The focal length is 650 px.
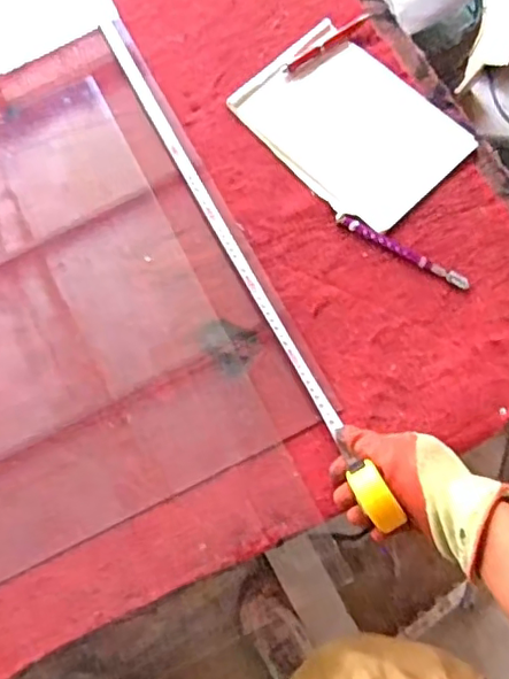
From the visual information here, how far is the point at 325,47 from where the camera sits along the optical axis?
85.4 centimetres

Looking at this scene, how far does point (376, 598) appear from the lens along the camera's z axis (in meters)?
1.434

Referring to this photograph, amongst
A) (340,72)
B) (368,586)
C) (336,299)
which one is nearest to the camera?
(336,299)

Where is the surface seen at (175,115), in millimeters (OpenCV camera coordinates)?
(-100, -282, 819)

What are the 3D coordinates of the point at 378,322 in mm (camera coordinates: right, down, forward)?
(139, -19, 735)

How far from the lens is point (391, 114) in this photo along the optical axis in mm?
827

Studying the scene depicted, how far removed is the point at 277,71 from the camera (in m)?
0.848

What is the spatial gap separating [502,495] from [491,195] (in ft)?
1.265

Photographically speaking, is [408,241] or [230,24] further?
[230,24]

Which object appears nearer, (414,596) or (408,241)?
(408,241)

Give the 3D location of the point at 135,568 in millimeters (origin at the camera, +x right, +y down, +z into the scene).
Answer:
(-121, 231, 643)

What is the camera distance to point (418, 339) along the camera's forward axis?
2.401 feet

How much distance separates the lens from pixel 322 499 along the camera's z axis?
67.3 cm

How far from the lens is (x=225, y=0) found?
0.878 metres

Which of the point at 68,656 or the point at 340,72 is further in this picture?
the point at 68,656

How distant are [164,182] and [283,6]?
30.6cm

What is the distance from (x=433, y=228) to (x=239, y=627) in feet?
3.203

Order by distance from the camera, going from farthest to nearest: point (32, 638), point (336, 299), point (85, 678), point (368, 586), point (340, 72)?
point (368, 586) > point (85, 678) > point (340, 72) > point (336, 299) > point (32, 638)

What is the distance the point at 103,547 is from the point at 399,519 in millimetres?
294

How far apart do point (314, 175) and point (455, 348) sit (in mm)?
269

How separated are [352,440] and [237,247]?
0.858ft

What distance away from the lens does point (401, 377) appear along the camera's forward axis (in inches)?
28.06

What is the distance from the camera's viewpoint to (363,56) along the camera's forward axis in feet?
2.785
